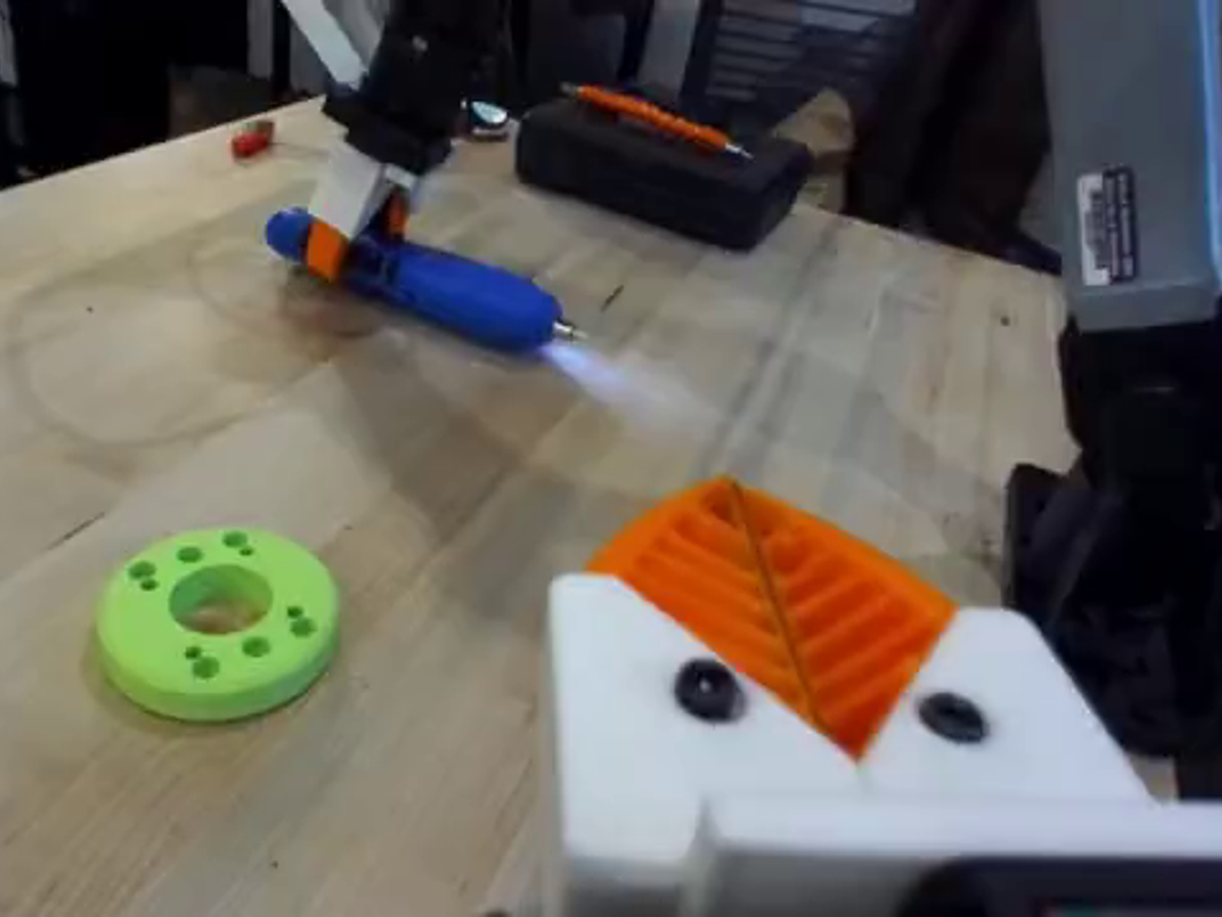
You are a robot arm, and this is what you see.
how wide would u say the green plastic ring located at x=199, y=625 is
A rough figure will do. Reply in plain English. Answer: Just about 3 in.
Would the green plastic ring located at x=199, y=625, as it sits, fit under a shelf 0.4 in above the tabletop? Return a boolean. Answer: false
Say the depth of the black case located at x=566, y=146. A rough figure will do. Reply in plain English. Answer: Looks like 32 in.
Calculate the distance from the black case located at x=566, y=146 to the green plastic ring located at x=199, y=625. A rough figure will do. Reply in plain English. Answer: 23 in
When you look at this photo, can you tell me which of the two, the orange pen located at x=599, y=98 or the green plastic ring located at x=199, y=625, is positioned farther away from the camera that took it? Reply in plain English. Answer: The orange pen, by depth.
